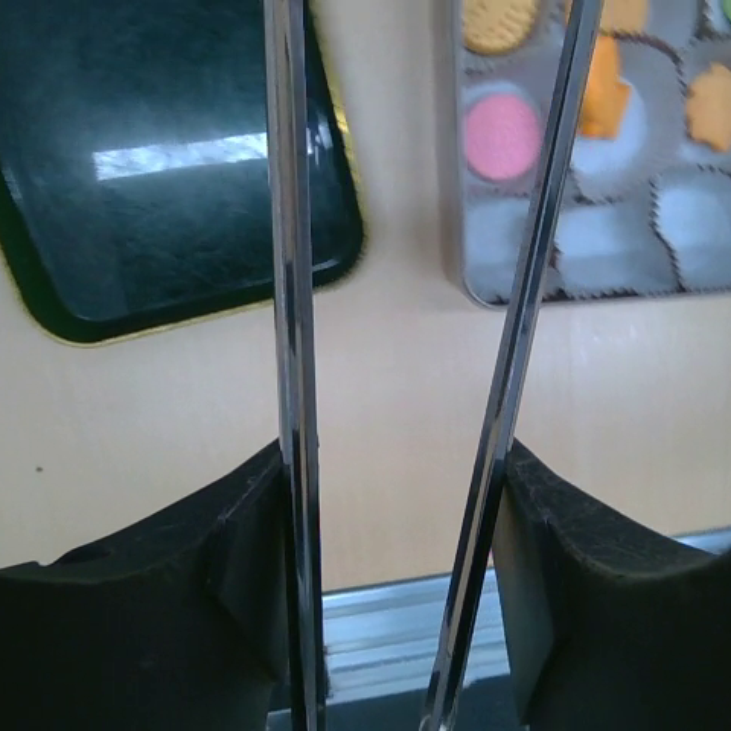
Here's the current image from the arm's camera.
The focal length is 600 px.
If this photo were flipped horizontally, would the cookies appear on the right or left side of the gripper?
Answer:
left
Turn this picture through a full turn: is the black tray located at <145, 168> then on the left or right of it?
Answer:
left
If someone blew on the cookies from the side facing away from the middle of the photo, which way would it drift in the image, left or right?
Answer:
left
